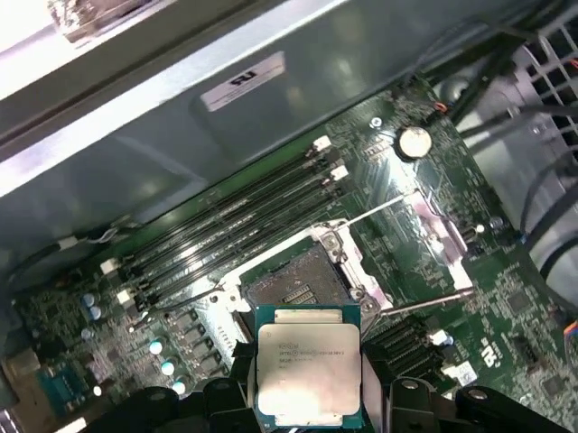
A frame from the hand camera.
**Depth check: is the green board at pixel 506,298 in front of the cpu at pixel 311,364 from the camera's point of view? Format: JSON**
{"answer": false}

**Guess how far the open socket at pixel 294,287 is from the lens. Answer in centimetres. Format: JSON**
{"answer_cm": 22.6}

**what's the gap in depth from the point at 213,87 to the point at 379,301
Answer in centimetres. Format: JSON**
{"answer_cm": 10.3}

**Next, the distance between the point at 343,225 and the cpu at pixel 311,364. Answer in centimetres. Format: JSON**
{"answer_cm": 10.2}

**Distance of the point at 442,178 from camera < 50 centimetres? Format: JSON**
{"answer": true}

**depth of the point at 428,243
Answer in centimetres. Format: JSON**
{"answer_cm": 23.0}

